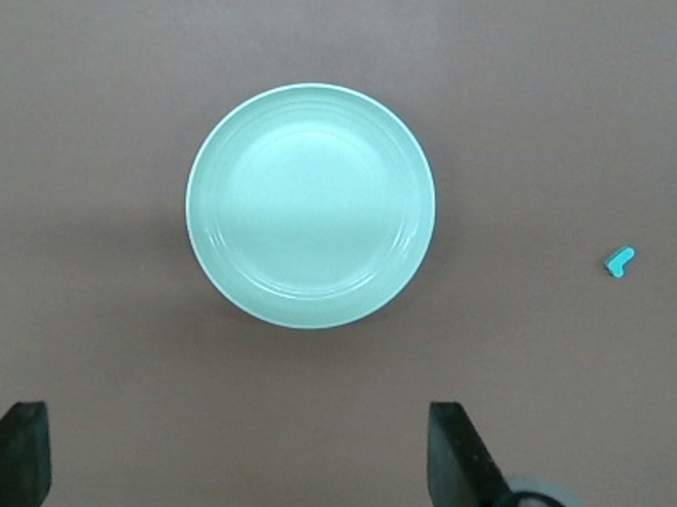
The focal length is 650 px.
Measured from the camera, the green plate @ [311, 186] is 20.8 in away.
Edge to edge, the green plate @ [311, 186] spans 7.8 in.
